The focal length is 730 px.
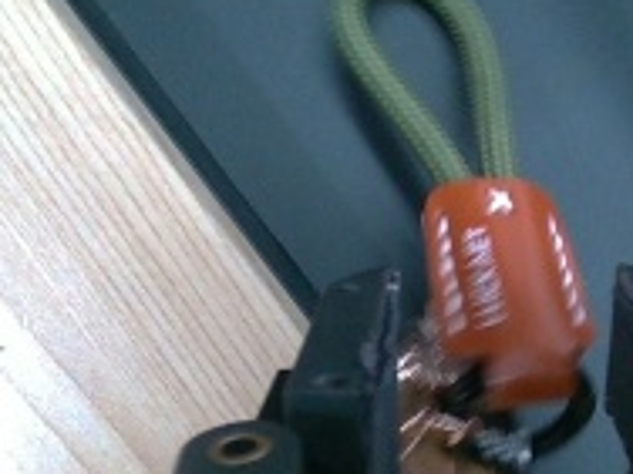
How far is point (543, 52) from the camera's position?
162 millimetres

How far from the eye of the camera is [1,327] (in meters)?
0.17

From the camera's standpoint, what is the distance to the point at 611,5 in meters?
0.16

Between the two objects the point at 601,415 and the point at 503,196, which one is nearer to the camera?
the point at 503,196

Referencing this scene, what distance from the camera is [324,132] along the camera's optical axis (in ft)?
0.55

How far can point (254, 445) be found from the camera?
2.81 inches

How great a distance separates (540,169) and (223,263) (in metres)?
0.07

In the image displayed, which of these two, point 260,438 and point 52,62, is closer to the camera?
point 260,438

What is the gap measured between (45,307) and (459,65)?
0.11m

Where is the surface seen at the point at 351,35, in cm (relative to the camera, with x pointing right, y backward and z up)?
(0.9, -16.3, 4.4)

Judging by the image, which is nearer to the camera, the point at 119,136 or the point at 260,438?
the point at 260,438

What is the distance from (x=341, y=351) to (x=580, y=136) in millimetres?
104

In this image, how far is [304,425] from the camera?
0.07 m

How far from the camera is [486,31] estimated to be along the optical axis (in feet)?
0.53

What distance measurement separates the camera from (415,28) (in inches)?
6.55

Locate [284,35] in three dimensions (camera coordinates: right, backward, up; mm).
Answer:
(-6, -169, 45)

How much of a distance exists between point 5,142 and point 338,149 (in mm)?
72

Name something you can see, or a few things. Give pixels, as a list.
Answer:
- key ring [496,294]
